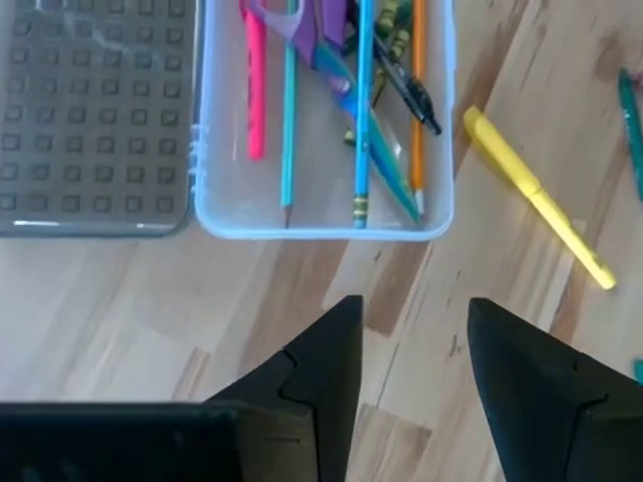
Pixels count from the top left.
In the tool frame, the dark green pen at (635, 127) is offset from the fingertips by 6 inches to the right, 1 inch up and 7 inches forward.
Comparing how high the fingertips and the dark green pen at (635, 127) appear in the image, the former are lower.
